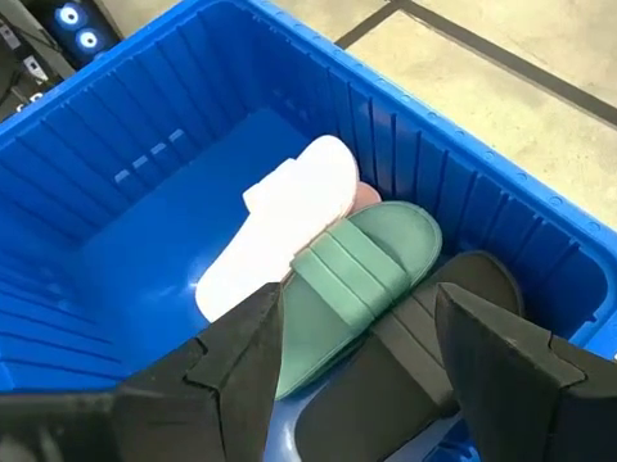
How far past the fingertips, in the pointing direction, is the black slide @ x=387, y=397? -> Still 7.8 in.
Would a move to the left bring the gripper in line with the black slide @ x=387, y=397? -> No
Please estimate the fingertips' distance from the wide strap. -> The wide strap is 11.0 in away.
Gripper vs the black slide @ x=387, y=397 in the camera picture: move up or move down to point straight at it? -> It's down.
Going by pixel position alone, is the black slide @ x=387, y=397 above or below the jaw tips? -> In the picture, the black slide @ x=387, y=397 is below the jaw tips.
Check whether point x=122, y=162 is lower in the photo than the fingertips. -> No.
